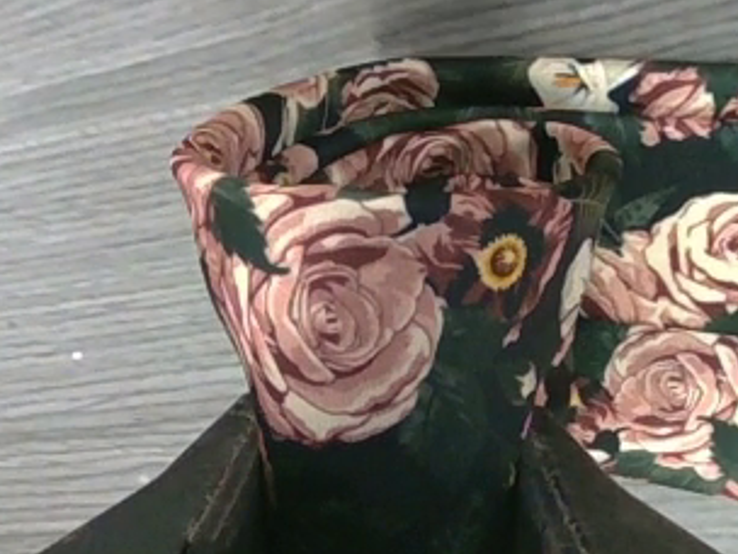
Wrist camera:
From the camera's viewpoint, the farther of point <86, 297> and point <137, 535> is point <86, 297>.
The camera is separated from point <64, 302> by 21.6 cm.
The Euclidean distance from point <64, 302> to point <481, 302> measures 13.0 cm.
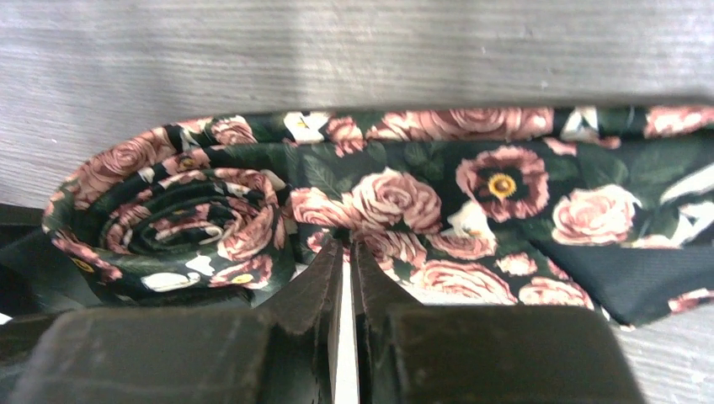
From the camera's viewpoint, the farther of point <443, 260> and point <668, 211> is point <443, 260>.
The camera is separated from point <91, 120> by 16.7 cm.
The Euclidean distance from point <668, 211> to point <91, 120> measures 22.0 cm.
